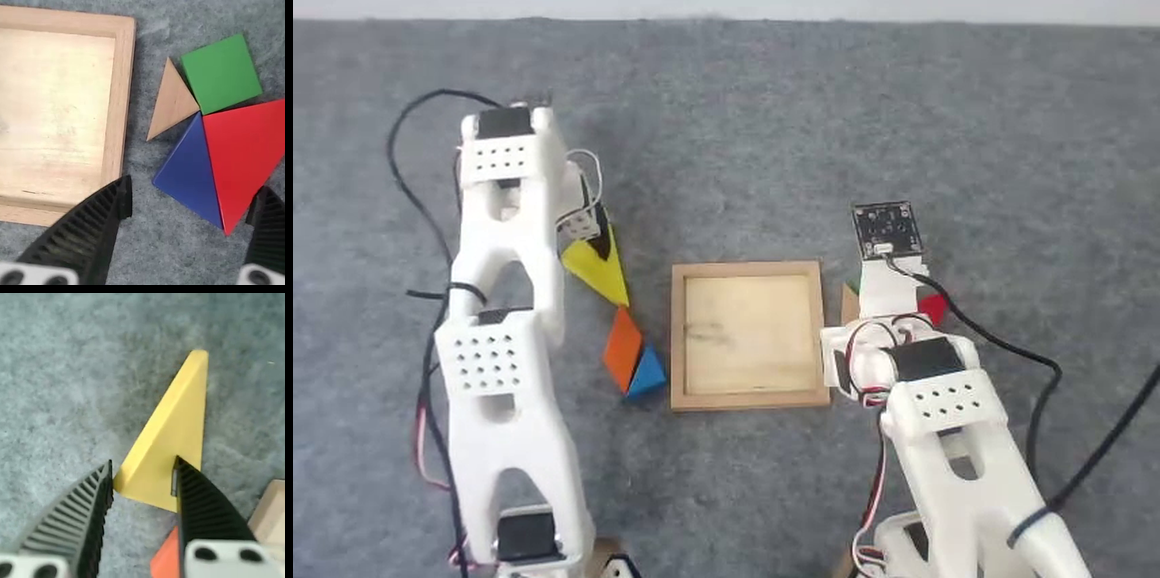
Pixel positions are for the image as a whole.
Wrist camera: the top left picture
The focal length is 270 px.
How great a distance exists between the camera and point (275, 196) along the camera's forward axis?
116 millimetres

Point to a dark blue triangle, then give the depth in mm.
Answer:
(193, 172), 148 mm

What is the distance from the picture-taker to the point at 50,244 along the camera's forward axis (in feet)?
0.28

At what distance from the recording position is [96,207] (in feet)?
0.36

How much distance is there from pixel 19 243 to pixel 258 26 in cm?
19.1

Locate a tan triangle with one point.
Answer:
(170, 104)

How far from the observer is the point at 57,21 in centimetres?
15.4

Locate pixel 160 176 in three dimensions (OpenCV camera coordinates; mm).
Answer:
(10, 19, 149)

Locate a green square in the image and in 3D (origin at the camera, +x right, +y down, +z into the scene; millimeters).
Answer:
(220, 72), at (43, -39, 147)

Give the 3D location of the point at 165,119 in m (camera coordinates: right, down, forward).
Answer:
(0.013, -0.013, 0.151)

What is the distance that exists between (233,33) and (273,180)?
8.8 centimetres

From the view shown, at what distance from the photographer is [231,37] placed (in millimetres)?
145

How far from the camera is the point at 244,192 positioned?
0.15m

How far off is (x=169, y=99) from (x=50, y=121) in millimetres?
72

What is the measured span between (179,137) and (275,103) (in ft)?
0.18

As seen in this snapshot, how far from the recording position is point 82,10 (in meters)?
0.16

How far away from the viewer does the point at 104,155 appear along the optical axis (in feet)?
0.51

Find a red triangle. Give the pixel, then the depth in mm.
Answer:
[253, 148], 146 mm

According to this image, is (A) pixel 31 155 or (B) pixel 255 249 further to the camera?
(A) pixel 31 155

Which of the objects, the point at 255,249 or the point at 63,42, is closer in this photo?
the point at 255,249
